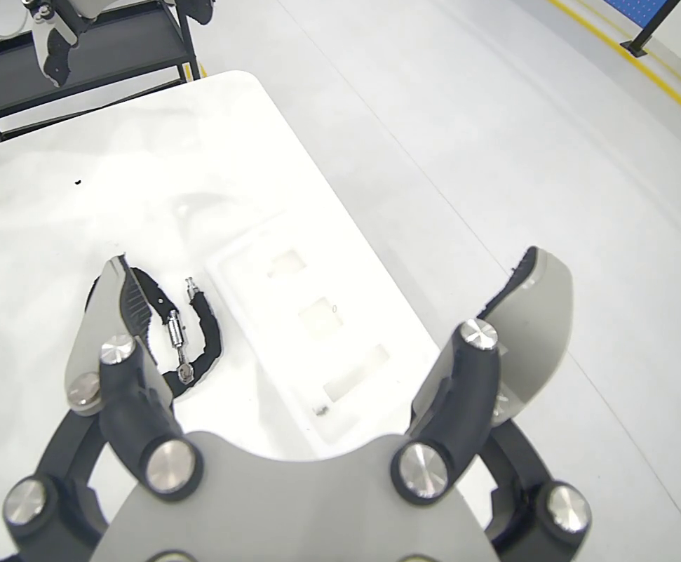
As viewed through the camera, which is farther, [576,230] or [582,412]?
[576,230]

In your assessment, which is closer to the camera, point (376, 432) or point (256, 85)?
point (376, 432)

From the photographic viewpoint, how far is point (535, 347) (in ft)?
0.27

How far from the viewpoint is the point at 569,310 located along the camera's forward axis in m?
0.09

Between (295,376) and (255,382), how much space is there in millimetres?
61

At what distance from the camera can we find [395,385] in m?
0.45

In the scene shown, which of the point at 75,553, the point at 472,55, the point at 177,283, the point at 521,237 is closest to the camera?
the point at 75,553

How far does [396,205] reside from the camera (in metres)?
1.31

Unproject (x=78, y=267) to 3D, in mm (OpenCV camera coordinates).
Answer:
(-393, -16, 457)

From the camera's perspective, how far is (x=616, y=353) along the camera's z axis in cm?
122.9

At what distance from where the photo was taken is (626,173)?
1.55 m

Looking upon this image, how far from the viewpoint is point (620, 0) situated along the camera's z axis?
1.80 metres

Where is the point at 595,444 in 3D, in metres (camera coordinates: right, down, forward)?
(0.785, 0.505, 1.108)

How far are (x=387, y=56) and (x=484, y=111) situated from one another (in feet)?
1.86

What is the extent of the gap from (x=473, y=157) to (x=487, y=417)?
5.176 feet

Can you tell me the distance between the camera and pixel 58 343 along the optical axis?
42.2 centimetres

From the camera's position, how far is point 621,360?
1.22m

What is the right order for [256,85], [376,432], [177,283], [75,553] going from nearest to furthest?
[75,553] → [376,432] → [177,283] → [256,85]

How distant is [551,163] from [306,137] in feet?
3.65

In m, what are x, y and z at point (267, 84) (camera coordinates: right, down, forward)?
(-0.347, -0.910, 1.431)

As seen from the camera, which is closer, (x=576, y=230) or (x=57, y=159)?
(x=57, y=159)

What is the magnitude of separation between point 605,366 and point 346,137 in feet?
4.18

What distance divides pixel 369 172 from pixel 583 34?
1905 millimetres
